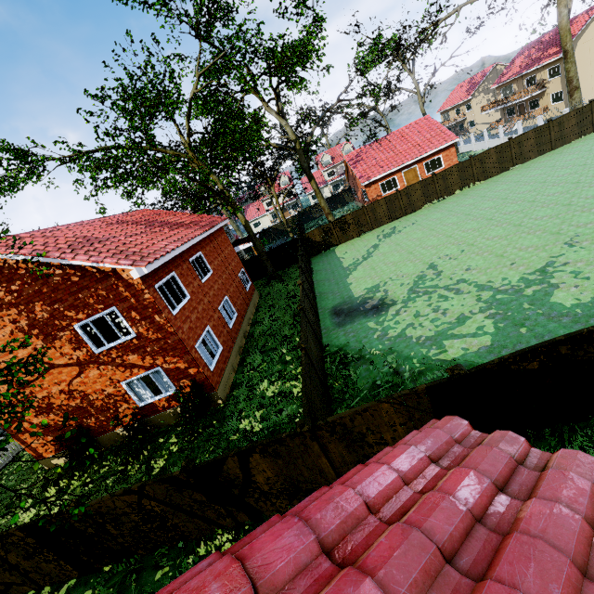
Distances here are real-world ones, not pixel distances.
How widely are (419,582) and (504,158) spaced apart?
3270 centimetres

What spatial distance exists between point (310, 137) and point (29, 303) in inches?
1163

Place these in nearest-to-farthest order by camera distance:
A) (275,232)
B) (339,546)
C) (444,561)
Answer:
(444,561), (339,546), (275,232)

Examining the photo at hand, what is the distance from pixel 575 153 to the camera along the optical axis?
73.1 feet

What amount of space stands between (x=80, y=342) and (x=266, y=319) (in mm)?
9924

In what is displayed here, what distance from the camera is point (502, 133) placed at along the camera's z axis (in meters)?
35.8

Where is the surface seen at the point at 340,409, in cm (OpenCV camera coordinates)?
(144, 376, 989)

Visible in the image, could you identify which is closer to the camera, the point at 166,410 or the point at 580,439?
the point at 580,439

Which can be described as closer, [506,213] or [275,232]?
[506,213]

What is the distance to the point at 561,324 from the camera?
29.8ft

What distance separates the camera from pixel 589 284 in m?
10.0

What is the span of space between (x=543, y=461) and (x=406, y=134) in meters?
38.5

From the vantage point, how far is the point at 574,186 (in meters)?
17.3

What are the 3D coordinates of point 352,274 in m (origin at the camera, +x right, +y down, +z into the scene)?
(3.79, -1.56, 20.36)

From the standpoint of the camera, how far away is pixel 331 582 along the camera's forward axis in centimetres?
167

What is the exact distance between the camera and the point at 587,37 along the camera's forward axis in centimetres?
3503

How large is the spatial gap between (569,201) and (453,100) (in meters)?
59.4

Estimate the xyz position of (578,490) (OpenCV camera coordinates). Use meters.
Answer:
(2.19, 1.51, 2.31)

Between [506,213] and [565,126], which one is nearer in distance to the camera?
[506,213]

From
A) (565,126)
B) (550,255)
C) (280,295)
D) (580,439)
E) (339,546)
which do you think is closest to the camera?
(339,546)

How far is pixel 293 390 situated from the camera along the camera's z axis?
38.7 feet

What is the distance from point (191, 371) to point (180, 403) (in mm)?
1811

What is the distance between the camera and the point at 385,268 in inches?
737
